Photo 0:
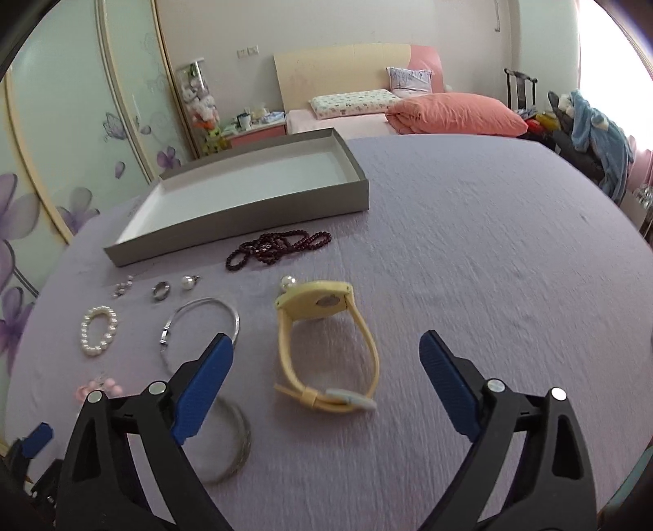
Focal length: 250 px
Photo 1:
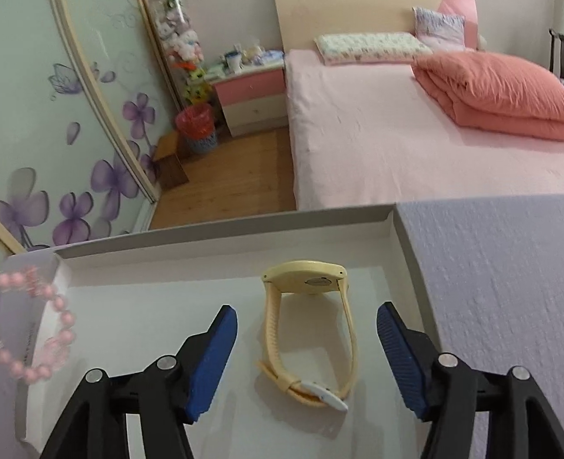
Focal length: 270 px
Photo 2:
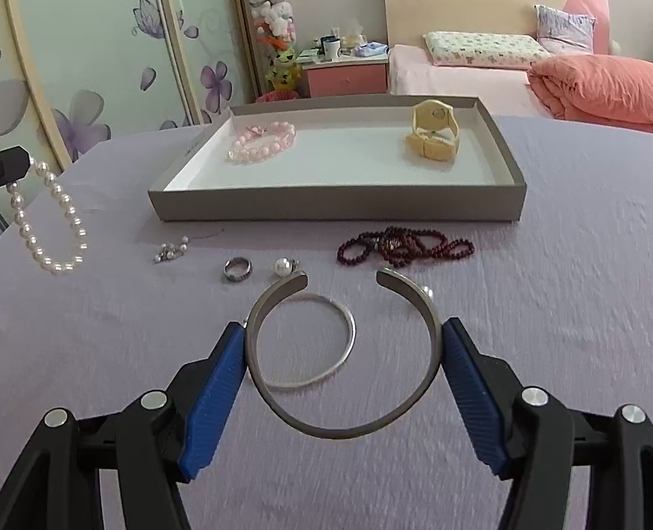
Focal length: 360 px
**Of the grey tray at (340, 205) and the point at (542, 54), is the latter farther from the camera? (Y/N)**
Y

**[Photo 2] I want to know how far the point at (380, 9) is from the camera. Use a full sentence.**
Relative to the camera, the point at (380, 9) sits at a depth of 1758 millimeters.

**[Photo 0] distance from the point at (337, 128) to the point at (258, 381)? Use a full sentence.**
A straight line from the point at (337, 128) to the point at (258, 381) would be 1533 millimeters long.

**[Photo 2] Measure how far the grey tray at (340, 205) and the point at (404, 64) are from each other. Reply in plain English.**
Straight-line distance, the grey tray at (340, 205) to the point at (404, 64): 1636 millimeters.

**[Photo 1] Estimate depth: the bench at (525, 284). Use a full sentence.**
The bench at (525, 284) is at a depth of 133 millimeters.

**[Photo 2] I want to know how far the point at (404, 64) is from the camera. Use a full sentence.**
From the lens, the point at (404, 64) is about 1566 millimeters away.

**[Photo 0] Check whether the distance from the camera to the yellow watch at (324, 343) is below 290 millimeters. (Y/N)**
Y

